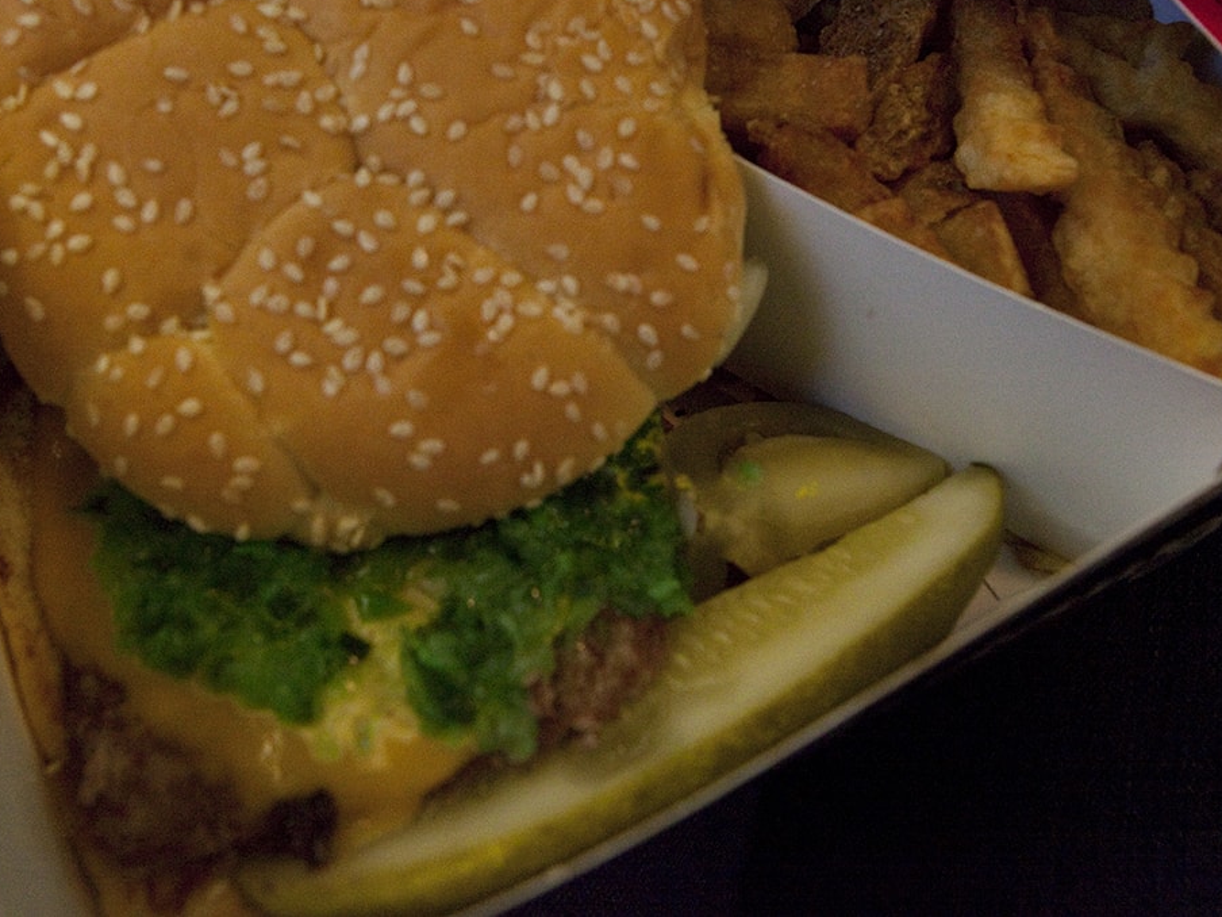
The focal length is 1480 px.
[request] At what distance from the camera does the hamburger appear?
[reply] 192 mm
